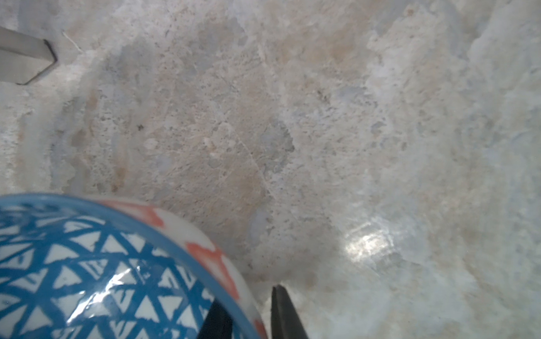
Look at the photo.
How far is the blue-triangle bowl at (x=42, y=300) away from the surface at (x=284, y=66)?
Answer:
Taking depth into account, the blue-triangle bowl at (x=42, y=300) and the surface at (x=284, y=66) are 12.8 centimetres apart.
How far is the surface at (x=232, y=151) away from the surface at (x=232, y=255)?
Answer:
Taking depth into account, the surface at (x=232, y=151) and the surface at (x=232, y=255) are 4.3 centimetres apart.
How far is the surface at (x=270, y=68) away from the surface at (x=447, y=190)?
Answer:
Taking depth into account, the surface at (x=270, y=68) and the surface at (x=447, y=190) are 8.3 centimetres apart.
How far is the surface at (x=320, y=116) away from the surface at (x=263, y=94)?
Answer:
Taking depth into account, the surface at (x=320, y=116) and the surface at (x=263, y=94) are 2.4 centimetres apart.
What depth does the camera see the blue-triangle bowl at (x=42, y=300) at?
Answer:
The blue-triangle bowl at (x=42, y=300) sits 9.9 centimetres from the camera.
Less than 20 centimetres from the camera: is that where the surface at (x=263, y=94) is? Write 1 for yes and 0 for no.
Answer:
1
